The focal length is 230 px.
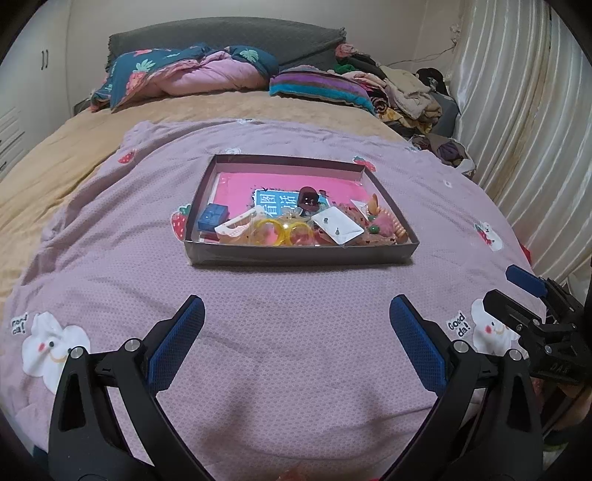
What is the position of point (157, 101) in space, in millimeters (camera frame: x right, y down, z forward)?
(-731, -714, 886)

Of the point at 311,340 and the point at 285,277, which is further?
the point at 285,277

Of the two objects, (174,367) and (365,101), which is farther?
(365,101)

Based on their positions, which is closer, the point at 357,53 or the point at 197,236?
the point at 197,236

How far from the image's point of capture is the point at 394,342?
0.710 feet

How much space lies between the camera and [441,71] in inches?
54.50

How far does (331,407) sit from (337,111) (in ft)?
3.602

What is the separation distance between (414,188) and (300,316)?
1.400ft

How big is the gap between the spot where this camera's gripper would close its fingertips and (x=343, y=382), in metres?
0.125

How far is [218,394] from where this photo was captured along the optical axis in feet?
0.513

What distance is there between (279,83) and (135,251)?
1139 millimetres

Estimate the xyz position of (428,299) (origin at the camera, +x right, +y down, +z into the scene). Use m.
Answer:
(0.179, 0.086, 0.262)

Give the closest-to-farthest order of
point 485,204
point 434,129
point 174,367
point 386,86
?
1. point 174,367
2. point 485,204
3. point 386,86
4. point 434,129

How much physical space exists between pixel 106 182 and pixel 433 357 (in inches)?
19.38

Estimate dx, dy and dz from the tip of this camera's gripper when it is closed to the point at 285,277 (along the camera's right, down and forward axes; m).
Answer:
(-0.012, 0.013, 0.129)

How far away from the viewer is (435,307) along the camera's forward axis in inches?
9.98

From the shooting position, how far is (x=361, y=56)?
1.496m

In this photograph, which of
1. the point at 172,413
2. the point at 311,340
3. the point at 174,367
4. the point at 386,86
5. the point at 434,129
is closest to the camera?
the point at 174,367

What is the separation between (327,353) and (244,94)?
122.9cm

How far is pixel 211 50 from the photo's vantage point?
37.30 inches

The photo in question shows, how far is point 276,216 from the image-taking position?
33.4 cm

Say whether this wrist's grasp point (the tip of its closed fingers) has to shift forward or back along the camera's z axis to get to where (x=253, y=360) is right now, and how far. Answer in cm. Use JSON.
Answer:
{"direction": "forward", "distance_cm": 5.6}

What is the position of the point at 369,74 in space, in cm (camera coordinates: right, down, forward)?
(56.6, -123.7, 135.9)

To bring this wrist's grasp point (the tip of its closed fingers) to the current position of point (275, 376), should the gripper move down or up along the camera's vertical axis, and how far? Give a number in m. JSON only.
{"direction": "down", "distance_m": 0.093}

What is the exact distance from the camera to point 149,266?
0.234 m

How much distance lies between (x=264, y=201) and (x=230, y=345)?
0.227 meters

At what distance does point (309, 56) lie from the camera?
1.547 meters
